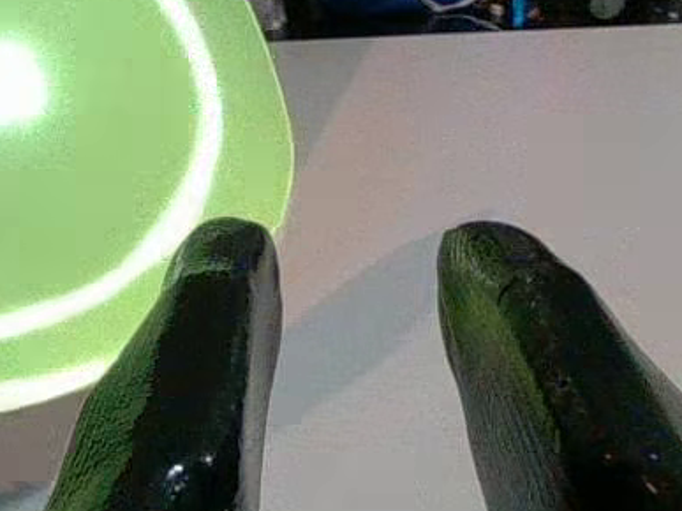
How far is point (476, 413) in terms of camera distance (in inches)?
3.66

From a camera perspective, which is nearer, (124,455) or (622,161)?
(124,455)

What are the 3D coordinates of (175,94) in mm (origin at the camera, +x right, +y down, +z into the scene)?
(-59, -58, 251)

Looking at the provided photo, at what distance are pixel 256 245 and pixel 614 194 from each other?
15.77 inches

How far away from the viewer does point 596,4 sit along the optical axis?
3.307ft

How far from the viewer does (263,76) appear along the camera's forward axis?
258mm

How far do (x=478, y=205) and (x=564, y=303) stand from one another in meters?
0.38

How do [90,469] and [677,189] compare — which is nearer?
[90,469]

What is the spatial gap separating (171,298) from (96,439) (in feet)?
0.06

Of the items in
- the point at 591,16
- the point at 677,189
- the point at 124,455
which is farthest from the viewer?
the point at 591,16

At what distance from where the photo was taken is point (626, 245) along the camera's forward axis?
39.8 centimetres

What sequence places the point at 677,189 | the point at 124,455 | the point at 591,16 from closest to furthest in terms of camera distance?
the point at 124,455 → the point at 677,189 → the point at 591,16

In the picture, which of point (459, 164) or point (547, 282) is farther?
point (459, 164)

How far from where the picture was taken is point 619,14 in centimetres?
100.8

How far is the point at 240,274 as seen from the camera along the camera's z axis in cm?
8.0

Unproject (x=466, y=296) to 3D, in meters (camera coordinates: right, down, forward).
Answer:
(0.016, 0.005, 0.093)

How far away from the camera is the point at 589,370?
6.7 centimetres

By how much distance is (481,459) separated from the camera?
0.298 ft

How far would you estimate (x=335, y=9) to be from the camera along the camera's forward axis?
0.88m

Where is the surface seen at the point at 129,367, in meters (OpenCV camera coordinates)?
(-0.020, 0.010, 0.068)

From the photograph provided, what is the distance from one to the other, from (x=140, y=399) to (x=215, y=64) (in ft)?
0.69

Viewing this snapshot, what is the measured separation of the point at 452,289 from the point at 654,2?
908 mm

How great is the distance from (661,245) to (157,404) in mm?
382
